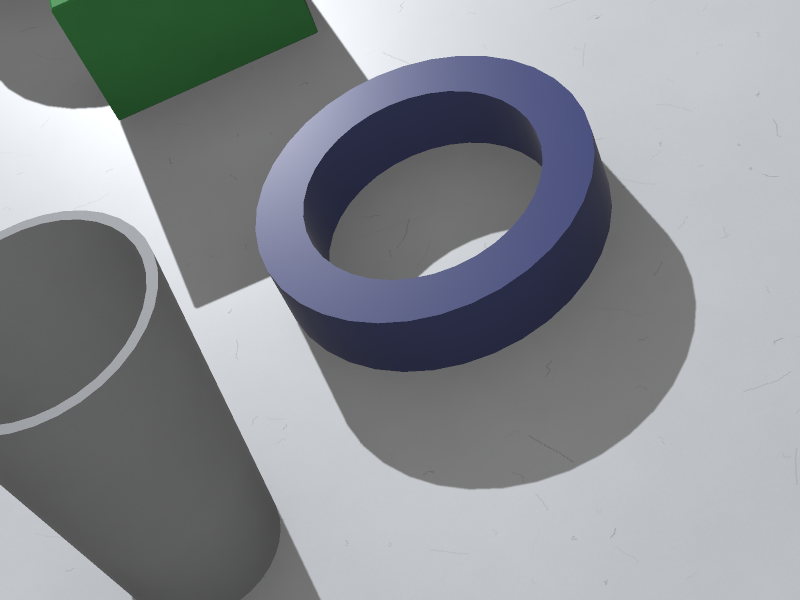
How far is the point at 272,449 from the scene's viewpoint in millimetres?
497

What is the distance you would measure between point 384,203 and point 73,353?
0.132 m

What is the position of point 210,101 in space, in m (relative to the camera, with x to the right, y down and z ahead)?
(-0.068, -0.071, 0.606)

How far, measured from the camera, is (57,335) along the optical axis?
0.448m

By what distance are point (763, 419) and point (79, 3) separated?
27.5cm

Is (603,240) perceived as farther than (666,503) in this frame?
Yes

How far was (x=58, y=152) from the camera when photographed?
2.016 ft

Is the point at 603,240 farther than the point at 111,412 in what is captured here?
Yes

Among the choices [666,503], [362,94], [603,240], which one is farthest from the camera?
[362,94]

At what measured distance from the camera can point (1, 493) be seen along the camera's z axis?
519mm

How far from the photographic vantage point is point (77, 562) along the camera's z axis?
0.493 metres

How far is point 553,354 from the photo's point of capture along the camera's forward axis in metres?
0.486

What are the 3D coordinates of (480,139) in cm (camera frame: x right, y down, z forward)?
(2.6, -5.2, 54.8)

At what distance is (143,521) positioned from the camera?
0.423 meters

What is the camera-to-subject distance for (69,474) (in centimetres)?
39.9

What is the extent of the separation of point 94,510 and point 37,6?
320 mm

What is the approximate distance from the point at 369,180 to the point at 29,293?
14.9 cm

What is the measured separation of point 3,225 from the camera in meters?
0.598

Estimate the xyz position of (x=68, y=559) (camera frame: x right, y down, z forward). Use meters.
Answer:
(-0.097, 0.076, 0.495)

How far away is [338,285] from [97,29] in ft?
0.500

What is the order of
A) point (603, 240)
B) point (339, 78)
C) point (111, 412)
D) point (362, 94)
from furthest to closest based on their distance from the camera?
point (339, 78) > point (362, 94) > point (603, 240) > point (111, 412)

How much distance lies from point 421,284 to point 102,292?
9.6 centimetres

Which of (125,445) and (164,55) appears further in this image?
(164,55)
